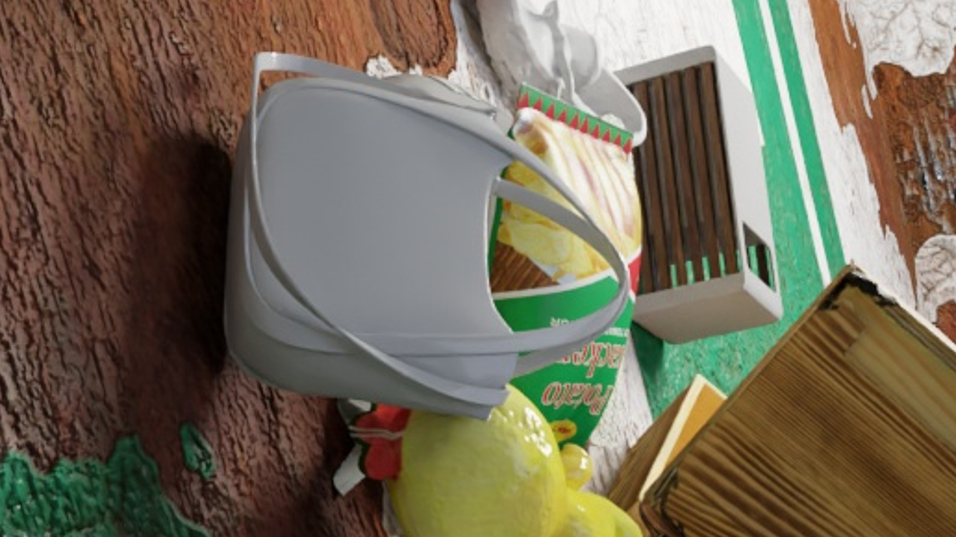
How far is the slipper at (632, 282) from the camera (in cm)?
134.5
